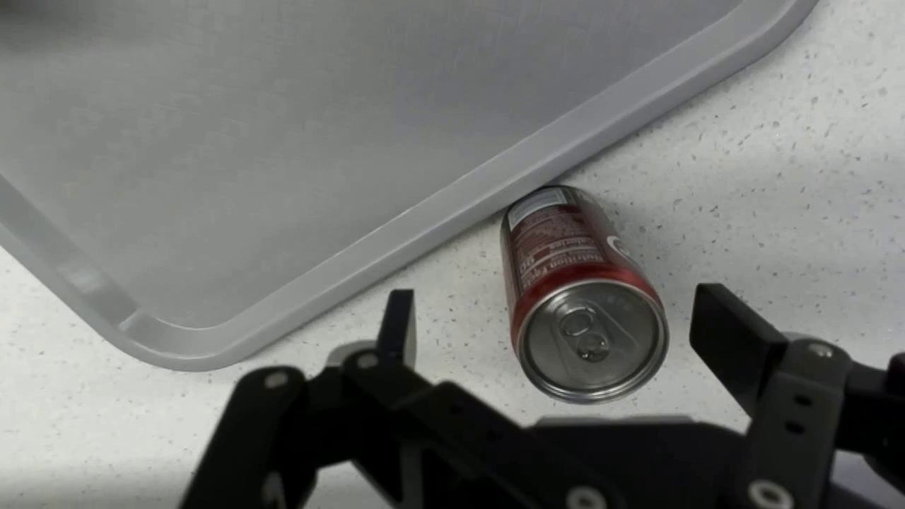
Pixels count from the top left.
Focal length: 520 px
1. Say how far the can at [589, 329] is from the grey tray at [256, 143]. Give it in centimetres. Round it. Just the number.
18
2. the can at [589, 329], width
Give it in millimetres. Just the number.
52
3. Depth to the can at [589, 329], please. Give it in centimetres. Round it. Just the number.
18
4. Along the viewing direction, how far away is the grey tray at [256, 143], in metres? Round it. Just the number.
0.26
